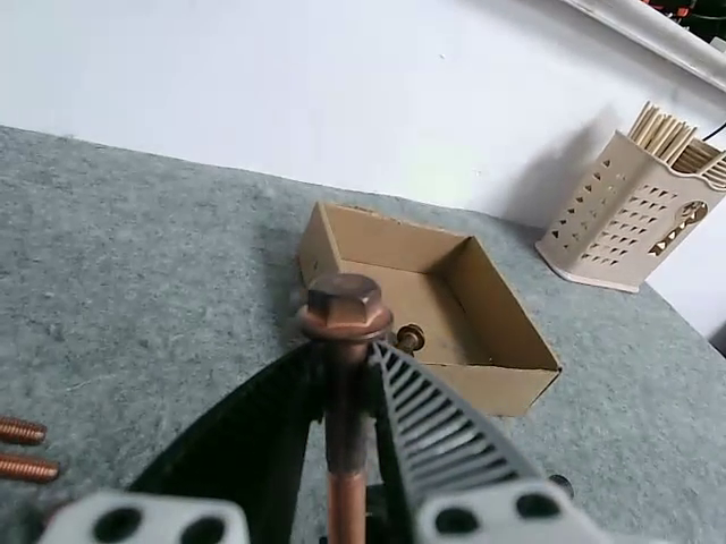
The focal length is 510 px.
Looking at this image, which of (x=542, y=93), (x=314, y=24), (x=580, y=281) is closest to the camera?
(x=314, y=24)

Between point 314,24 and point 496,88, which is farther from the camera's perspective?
point 496,88

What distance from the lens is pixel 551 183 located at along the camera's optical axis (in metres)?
0.632

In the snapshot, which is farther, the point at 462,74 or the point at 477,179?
the point at 477,179

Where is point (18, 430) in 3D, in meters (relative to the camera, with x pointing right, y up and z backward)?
(-0.148, -0.068, -0.219)

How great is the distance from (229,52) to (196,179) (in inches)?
4.25

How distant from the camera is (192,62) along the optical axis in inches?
16.41

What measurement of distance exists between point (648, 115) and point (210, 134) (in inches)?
17.23

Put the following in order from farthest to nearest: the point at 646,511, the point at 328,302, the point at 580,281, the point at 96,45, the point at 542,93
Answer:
1. the point at 580,281
2. the point at 542,93
3. the point at 96,45
4. the point at 646,511
5. the point at 328,302

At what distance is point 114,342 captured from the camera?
11.07 inches

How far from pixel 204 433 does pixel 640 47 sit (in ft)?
1.989

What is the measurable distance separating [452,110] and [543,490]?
1.618 feet

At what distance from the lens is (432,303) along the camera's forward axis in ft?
1.448

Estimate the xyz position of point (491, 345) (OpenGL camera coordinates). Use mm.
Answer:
(103, -59, -410)

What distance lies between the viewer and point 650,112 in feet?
1.732

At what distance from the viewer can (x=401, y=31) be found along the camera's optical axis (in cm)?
45.4

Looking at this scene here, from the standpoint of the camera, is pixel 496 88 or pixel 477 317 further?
pixel 496 88

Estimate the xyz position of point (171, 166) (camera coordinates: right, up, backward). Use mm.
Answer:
(-166, 92, -445)

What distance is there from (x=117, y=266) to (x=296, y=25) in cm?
24.4

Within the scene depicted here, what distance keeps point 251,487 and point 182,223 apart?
1.102 feet

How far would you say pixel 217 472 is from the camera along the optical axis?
8.6 centimetres

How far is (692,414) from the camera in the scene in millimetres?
468

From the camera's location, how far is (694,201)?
1.775ft
